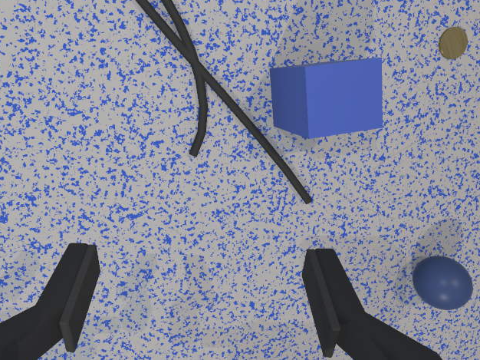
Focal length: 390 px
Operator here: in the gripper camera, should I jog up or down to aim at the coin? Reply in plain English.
To be aimed dead at the coin, I should move in my camera view up.
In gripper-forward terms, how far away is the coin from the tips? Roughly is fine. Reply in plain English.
The fingertips would draw even with the coin after a forward move of 19 cm.
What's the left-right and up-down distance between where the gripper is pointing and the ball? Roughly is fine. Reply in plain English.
To face the ball head-on, the hand should translate 17 cm to the right and 13 cm down.
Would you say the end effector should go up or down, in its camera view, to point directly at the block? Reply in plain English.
To point right at the block, the image-frame shift for the gripper is up.
